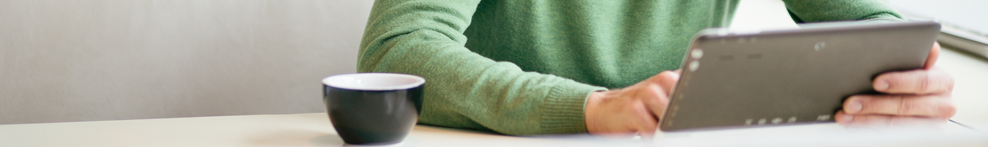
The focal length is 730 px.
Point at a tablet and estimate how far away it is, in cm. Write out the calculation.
Pixel: (788, 71)
Edges: (671, 99), (934, 39)
Apparent size = √((934 - 671)² + (99 - 39)²) = 270 px
Real size ≈ 24.0 cm
Depth = focal length × real size / apparent size = 730 × 24.0 / 270 = 64.9 cm
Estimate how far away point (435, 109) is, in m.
0.883
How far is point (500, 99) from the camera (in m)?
0.828
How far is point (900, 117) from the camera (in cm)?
78.4
